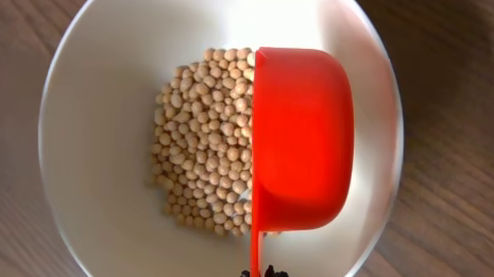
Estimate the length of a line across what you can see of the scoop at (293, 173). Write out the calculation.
Physical size ≈ 2.7 cm
Edges: (253, 173), (350, 175)
Size in the image = √((350 − 253)² + (175 − 173)²) = 97 px
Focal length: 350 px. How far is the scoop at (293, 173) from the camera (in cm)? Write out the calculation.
Distance = focal length × physical size / size in the image = 350 × 2.7 / 97 = 9.7 cm
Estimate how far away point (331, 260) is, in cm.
14.8
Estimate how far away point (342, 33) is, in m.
0.132
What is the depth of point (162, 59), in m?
0.198
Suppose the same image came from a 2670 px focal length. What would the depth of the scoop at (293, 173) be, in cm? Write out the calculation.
Distance = focal length × physical size / size in the image = 2670 × 2.7 / 97 = 74.3 cm
